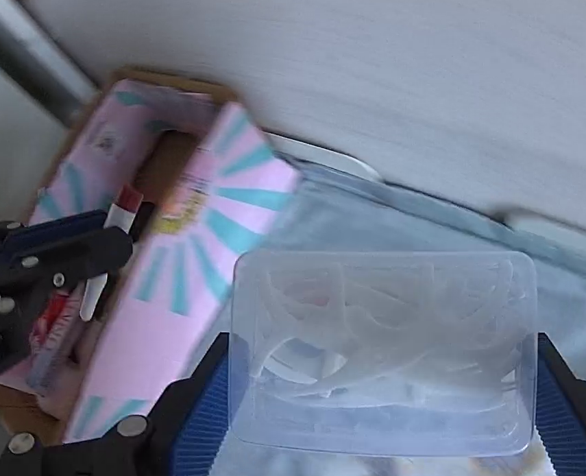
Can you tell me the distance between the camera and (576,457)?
60 mm

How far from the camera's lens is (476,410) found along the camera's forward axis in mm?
88

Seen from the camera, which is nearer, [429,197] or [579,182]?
[579,182]

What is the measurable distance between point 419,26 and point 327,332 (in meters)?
0.108

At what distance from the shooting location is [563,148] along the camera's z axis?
0.150 metres

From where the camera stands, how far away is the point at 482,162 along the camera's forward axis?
0.620ft

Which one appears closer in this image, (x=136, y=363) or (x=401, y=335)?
(x=401, y=335)

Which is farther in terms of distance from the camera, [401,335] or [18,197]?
[18,197]

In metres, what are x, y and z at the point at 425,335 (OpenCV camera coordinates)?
(0.032, 0.024, 0.098)

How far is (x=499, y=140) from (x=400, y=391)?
0.422 feet

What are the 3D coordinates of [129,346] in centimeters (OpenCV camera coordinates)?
(-10.7, 6.8, 25.1)

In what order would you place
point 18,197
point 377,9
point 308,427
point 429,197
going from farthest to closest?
point 18,197 → point 429,197 → point 377,9 → point 308,427

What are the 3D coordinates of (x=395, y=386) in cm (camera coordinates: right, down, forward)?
(2.3, 3.6, 9.4)

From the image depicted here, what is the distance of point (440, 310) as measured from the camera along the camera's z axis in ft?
0.327

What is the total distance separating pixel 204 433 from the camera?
0.085 m

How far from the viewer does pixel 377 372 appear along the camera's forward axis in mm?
97

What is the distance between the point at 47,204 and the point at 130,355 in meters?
0.163

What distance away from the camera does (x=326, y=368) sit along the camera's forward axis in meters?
0.101

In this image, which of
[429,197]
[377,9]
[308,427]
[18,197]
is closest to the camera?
[308,427]

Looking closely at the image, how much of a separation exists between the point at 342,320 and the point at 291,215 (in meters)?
0.228

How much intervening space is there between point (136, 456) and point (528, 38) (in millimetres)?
157

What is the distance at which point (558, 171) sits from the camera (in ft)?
0.541
